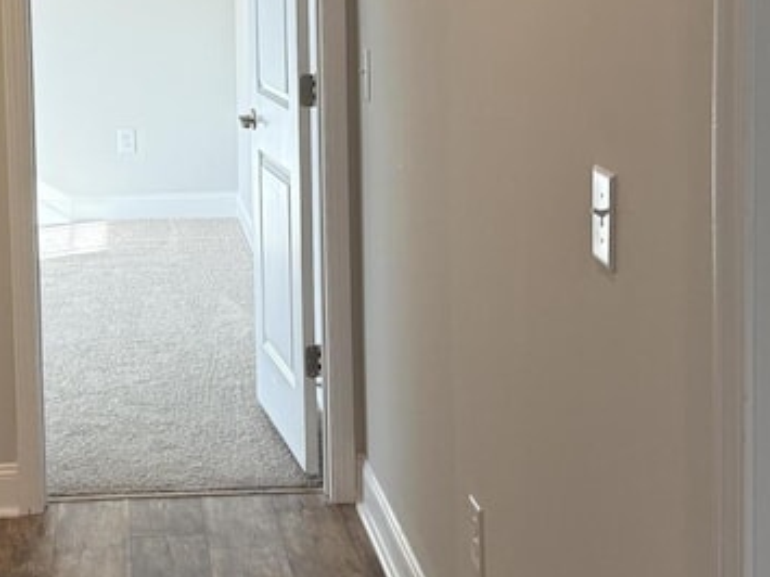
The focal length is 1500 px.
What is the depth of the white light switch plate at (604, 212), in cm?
186.9
